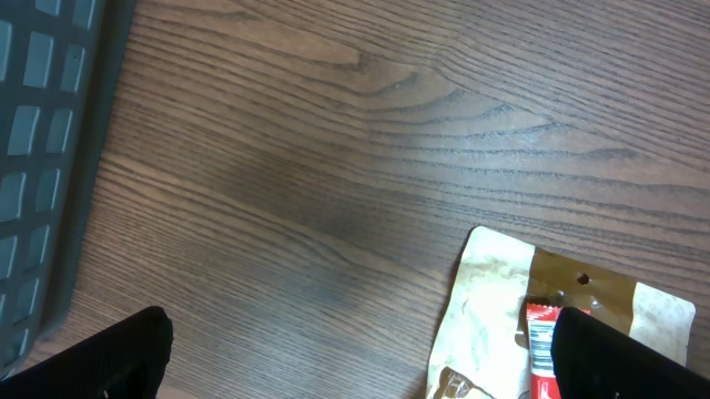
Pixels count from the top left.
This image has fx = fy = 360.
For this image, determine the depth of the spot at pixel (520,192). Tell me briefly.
It's 0.240 m away.
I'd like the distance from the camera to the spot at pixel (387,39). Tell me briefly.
The camera is 0.234 m from the spot at pixel (387,39).
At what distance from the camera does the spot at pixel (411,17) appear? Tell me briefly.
0.231 m.
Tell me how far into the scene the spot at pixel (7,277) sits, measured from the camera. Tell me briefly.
I'd estimate 0.221 m.
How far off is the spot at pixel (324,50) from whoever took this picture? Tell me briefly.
Around 0.238 m.
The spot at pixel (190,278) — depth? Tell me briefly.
About 0.266 m from the camera.
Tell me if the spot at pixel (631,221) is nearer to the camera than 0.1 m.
No
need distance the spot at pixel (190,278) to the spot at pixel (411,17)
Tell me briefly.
That's roughly 0.240 m.
